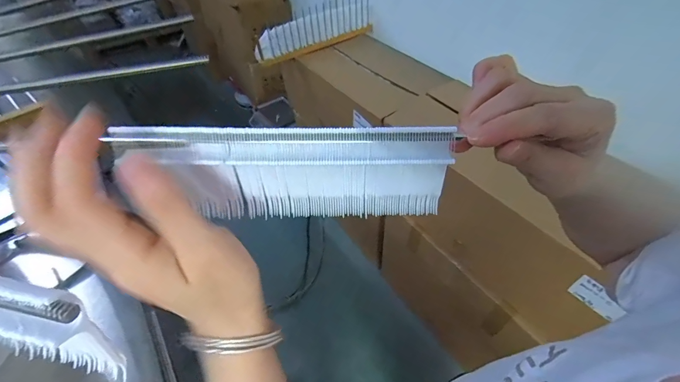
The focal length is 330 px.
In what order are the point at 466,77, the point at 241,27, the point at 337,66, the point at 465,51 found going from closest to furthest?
the point at 465,51 < the point at 466,77 < the point at 337,66 < the point at 241,27

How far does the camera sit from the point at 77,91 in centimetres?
190.2

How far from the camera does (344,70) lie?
45.80 inches

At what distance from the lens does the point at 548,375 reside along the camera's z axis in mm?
252

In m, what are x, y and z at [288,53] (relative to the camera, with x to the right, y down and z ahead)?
(-0.192, -0.511, 1.210)

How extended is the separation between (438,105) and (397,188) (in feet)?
2.501

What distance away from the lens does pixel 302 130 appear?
7.84 inches

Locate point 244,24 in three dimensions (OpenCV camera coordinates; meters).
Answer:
(-0.550, -0.954, 1.876)

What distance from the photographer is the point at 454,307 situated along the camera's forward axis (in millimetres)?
996

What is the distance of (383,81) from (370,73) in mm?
71

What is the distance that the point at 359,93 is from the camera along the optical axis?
111.9 cm

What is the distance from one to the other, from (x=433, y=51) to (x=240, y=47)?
1425mm

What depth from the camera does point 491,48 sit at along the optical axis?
2.676 ft

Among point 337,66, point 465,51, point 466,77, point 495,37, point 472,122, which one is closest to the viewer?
point 472,122

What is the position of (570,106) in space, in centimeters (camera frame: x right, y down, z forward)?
(13.9, -5.1, 19.8)

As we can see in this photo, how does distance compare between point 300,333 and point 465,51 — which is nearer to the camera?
point 465,51

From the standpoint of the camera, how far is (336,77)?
114.6cm

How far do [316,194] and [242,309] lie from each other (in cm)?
9.1

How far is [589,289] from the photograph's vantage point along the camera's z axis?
622 millimetres

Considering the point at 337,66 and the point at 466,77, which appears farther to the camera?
the point at 337,66

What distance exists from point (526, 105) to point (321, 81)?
0.968 metres

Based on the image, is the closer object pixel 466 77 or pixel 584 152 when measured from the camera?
pixel 584 152

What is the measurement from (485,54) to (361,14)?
22.18 inches
